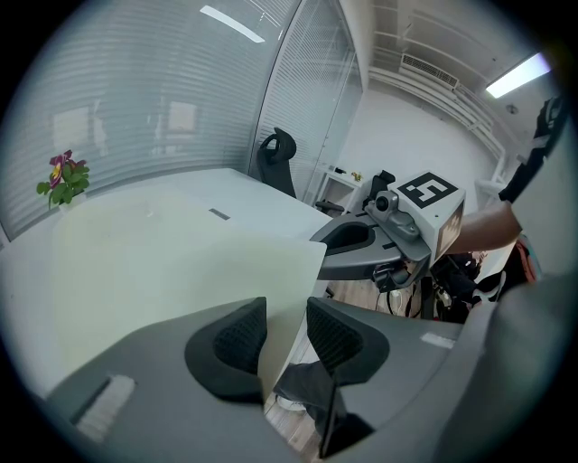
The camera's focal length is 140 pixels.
(1) Of point <293, 172> and point <334, 165>, which is a longer way from the camera?
Solution: Point <334, 165>
(2) Of point <333, 127> and point <323, 180>, which is a longer way from the camera?
Solution: Point <323, 180>
(3) Of point <309, 201> and point <205, 146>, which is a longer way from the camera?
Solution: Point <309, 201>
(4) From this vantage point, how far off is point <297, 166> (m)? A rough figure will do.
Solution: 1.2 m
(5) What is the Euclidean distance between point <309, 201> and point <297, 166> (m)? A rough figure will do.
Solution: 0.9 m
